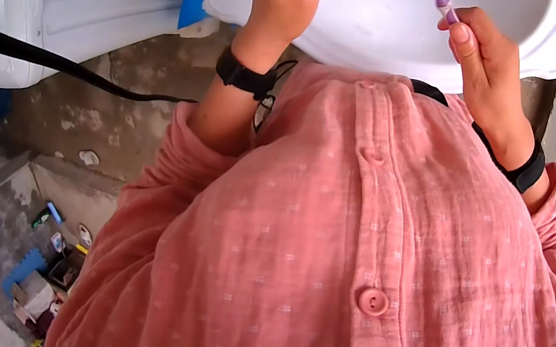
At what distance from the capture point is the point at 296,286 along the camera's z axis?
0.157 metres

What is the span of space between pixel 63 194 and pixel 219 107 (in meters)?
2.179

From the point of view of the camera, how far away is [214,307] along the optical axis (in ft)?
0.482

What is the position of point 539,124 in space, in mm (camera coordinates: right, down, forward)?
(1063, -169, 951)

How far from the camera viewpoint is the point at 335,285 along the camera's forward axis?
0.507 feet

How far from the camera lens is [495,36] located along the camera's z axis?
0.590 feet

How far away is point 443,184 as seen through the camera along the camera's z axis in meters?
0.179

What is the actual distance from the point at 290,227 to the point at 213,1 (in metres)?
0.392

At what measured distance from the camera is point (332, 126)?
219 mm

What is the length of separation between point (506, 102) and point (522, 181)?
84 mm

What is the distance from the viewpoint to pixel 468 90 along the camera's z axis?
215mm

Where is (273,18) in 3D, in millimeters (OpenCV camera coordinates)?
(-7, -120, 225)

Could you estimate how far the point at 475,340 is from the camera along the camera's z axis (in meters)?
0.123

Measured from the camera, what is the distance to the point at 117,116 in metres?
1.609

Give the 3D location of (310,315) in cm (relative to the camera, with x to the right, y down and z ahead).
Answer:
(1.4, 7.3, 14.8)
